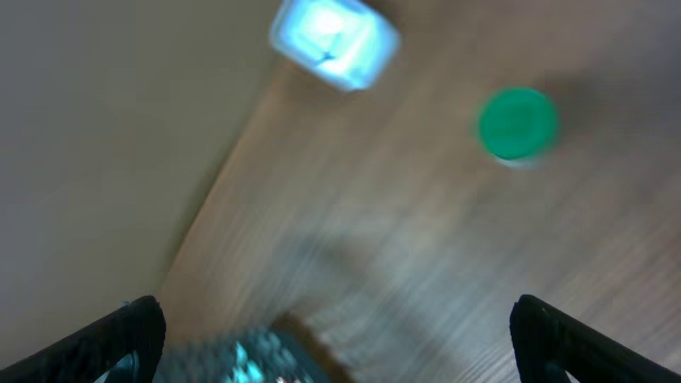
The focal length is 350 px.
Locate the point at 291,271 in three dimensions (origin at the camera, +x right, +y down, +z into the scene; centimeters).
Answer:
(-8.1, 12.8, 55.6)

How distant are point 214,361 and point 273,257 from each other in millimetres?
204

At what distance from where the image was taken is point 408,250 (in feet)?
1.487

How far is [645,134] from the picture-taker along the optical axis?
0.331 metres

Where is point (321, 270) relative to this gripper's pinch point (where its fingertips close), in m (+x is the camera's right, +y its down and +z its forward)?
(-0.029, 0.085, 0.429)

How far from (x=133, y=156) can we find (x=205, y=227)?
20.6 cm

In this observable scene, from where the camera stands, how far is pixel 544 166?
1.232ft

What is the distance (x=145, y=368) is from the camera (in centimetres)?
8.6

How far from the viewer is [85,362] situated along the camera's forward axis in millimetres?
67

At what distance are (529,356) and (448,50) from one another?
1.399 feet

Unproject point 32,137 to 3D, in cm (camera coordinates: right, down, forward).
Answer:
(-37.0, -6.5, 40.9)

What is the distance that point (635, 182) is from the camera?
0.333m

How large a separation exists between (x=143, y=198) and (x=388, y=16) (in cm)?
48.7

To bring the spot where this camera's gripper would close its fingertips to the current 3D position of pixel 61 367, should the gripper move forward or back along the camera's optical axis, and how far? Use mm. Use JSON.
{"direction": "back", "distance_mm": 34}

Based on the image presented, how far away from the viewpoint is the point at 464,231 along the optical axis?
41.6 cm

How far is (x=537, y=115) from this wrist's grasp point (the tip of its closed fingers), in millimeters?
294

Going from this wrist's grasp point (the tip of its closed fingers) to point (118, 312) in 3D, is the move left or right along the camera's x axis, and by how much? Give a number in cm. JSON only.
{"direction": "left", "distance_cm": 5.1}

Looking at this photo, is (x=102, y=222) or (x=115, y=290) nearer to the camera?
(x=102, y=222)

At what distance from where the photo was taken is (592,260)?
348 mm

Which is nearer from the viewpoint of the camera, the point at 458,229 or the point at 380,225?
the point at 458,229

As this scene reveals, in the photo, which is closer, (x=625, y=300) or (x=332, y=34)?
(x=625, y=300)

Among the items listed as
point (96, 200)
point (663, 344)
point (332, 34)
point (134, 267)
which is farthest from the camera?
point (134, 267)

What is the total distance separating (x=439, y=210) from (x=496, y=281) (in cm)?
10.4

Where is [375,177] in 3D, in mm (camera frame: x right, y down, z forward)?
(47, -21, 485)

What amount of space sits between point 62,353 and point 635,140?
0.443 m

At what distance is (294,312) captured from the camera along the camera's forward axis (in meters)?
0.549

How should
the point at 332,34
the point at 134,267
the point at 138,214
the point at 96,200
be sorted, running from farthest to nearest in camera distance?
the point at 134,267, the point at 138,214, the point at 96,200, the point at 332,34
